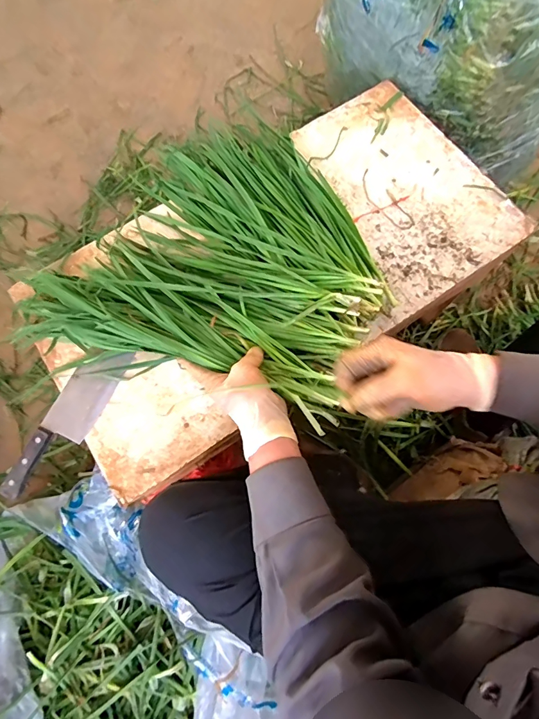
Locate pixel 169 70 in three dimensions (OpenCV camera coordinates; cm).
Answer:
(-29.9, -85.8, 115.9)

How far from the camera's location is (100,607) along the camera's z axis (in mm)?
649

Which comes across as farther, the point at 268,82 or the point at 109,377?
the point at 268,82

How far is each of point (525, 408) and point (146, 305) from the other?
0.463 m

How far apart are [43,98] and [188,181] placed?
0.857 m

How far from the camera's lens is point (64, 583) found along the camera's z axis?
2.195 feet

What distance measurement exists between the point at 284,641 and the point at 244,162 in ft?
2.171

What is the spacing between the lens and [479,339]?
92.2 cm

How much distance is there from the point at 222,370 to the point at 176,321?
9.6 centimetres

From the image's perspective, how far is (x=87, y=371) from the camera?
0.587m

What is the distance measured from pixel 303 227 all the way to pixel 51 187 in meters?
0.830

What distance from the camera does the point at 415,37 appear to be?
0.673m

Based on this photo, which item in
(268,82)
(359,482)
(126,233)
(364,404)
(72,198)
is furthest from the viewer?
(268,82)

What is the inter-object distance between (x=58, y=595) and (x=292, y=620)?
0.553 meters

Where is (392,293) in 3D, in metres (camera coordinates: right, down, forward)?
(0.191, -0.102, 0.606)

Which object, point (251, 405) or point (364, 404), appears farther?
point (251, 405)

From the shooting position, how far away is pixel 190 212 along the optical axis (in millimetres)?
651

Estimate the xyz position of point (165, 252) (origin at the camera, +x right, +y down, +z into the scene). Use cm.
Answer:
(-16.4, -16.9, 61.5)

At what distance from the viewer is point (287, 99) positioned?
111.5cm

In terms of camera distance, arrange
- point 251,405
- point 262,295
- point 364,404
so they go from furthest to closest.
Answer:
point 262,295
point 251,405
point 364,404

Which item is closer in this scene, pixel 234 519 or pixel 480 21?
pixel 234 519

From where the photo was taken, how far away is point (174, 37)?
1.191m

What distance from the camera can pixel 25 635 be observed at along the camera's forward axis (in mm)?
659
